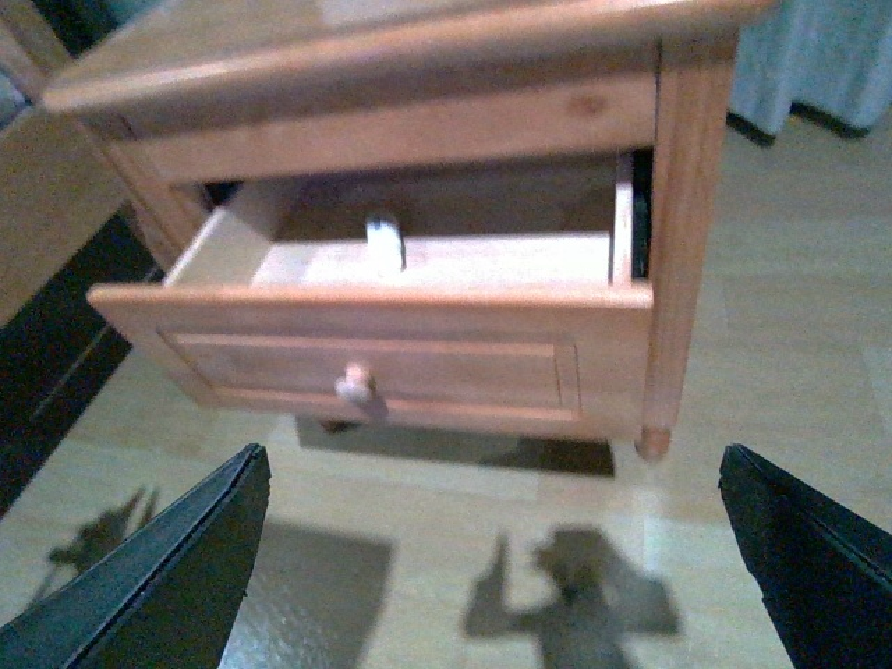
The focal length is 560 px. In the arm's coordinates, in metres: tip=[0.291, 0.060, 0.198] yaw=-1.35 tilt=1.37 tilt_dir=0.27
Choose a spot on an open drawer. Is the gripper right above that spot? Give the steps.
Open drawer: pixel (378, 354)
Where the gripper would land: below the picture
Gap right in the picture ≈ -0.091 m
Gap up in the picture ≈ 0.214 m
Picture right, in the arm's axes = (cos(yaw), sin(yaw)) = (cos(-1.35), sin(-1.35)) = (0.219, -0.976)
Picture up, in the arm's axes = (-sin(yaw), cos(yaw)) = (0.976, 0.219)
Move = gap right · picture right + gap up · picture up = -0.091 · (0.219, -0.976) + 0.214 · (0.976, 0.219) = (0.189, 0.136) m
Goal = tip + move = (0.291, 0.060) + (0.189, 0.136) = (0.480, 0.196) m
Distance to move = √(0.189² + 0.136²) = 0.233 m
Lined up (within 0.02 m)? 0.233 ≥ 0.02, so no
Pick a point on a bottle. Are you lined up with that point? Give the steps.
Bottle: pixel (386, 244)
Where the gripper would land: below the picture
Gap right in the picture ≈ -0.096 m
Gap up in the picture ≈ 0.344 m
Picture right, in the arm's axes = (cos(yaw), sin(yaw)) = (cos(-1.35), sin(-1.35)) = (0.219, -0.976)
Picture up, in the arm's axes = (-sin(yaw), cos(yaw)) = (0.976, 0.219)
Move = gap right · picture right + gap up · picture up = -0.096 · (0.219, -0.976) + 0.344 · (0.976, 0.219) = (0.315, 0.169) m
Goal = tip + move = (0.291, 0.060) + (0.315, 0.169) = (0.606, 0.229) m
Distance to move = √(0.315² + 0.169²) = 0.357 m
Lined up (within 0.02 m)? 0.357 ≥ 0.02, so no
